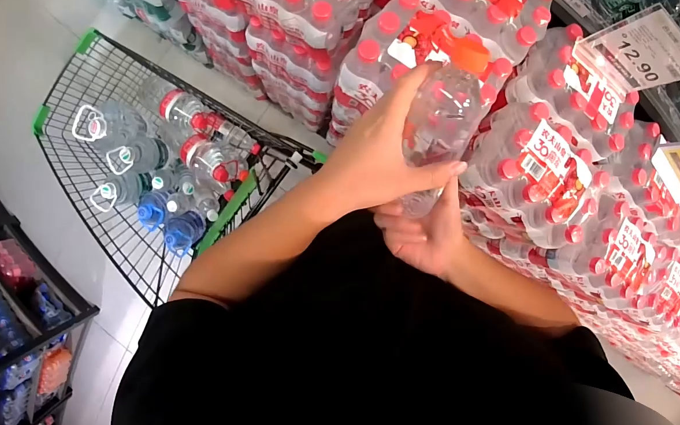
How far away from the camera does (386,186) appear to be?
0.998 feet

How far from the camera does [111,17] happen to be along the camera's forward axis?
152.2 cm

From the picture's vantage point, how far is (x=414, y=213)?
1.272 feet

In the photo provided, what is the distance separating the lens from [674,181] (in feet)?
1.66

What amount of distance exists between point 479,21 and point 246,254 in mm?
539

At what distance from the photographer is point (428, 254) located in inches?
15.18

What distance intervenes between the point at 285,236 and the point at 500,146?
1.319ft

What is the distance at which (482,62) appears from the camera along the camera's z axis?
0.859 feet

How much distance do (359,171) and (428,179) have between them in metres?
0.06

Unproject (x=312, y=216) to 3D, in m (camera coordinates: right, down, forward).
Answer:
(-0.025, 0.003, 0.323)

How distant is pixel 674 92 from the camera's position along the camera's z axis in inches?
19.42

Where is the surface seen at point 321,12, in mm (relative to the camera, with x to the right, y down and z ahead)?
(-31, -325, 512)

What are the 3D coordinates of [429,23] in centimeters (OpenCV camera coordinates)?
(13.6, -28.4, 47.0)

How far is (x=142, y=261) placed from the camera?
31.47 inches

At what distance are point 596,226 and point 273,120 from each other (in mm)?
1249

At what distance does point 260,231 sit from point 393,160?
14.5 centimetres

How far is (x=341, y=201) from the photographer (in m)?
0.31
